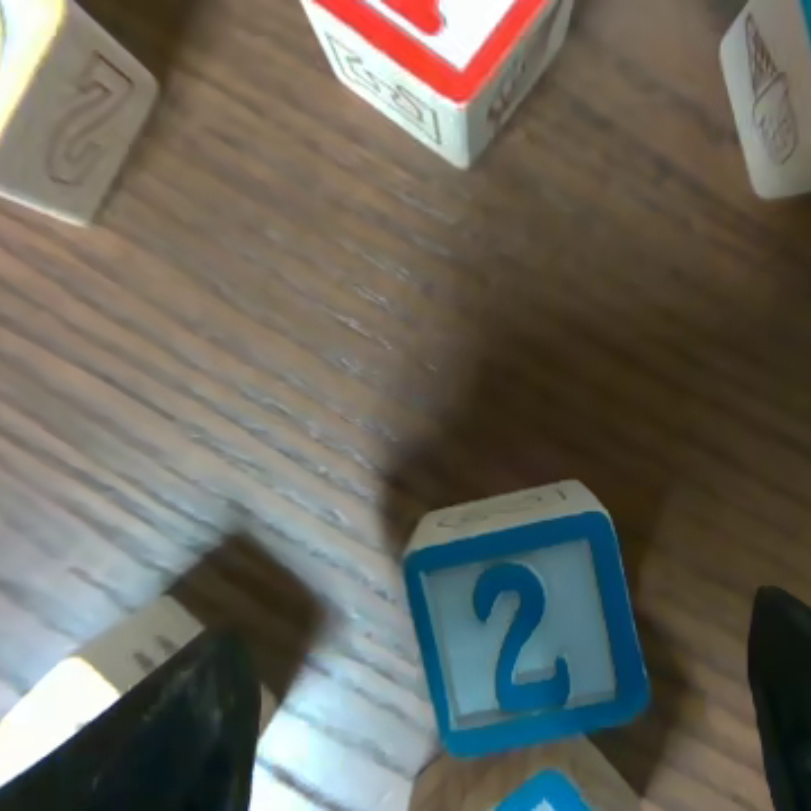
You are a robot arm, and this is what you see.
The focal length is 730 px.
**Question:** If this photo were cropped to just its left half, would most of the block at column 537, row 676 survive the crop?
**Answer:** no

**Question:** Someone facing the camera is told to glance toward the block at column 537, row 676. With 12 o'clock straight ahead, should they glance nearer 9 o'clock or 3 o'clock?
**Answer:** 9 o'clock

